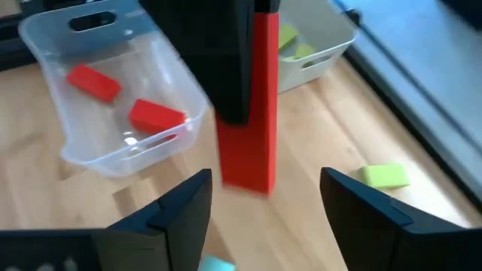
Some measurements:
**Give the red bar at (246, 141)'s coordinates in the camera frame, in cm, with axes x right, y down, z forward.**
(0.0, 0.3, 14.2)

